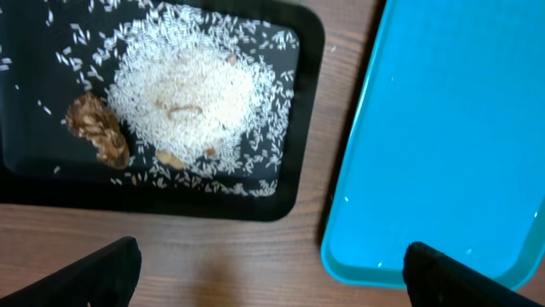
- the black tray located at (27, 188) lateral position vs fingertips: 8.4 inches left
- the black tray forward distance from tips along the tool axis: 5.1 inches
